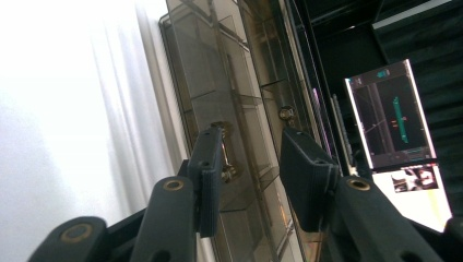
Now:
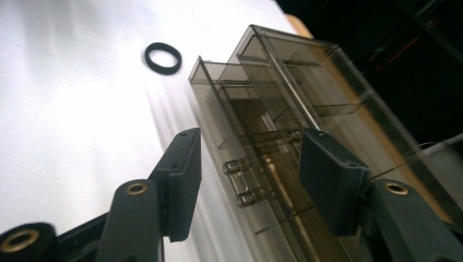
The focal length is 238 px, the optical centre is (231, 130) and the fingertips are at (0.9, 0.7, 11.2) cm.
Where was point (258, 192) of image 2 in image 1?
[237, 166]
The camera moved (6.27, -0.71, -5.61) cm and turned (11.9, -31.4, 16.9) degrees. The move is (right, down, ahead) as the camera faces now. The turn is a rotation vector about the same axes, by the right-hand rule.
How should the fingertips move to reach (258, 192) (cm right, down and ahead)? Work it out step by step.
Match in image 1: (237, 166)
Lens distortion: small
With the camera's turn undone = (237, 166) rotated by (-11.9, 31.4, -16.9) degrees = (412, 206)
Disparity in x = 412 − 258 = 154 px
Pixels from centre = 412 − 231 = 181 px
Depth = (focal length × move right − pixels from centre × move ahead) / disparity = (238 × 6.27 − 181 × (-5.61)) / 154 = (1492.26 − (-1015.41)) / 154 = 2507.67 / 154 = 16.3 cm
Right of the camera = (x − centre x) × depth / focal length = (258 − 231) × 16.3 / 238 = 1.8 cm
Down from the camera = (y − centre y) × depth / focal length = (192 − 130) × 16.3 / 238 = 4.2 cm
From the fingertips = (right, down, depth) − fingertips = (1.8, 4.2, 16.3) − (0.9, 0.7, 11.2) = (0.9, 3.5, 5.1) cm
Would closing now pinch that exact spot? no
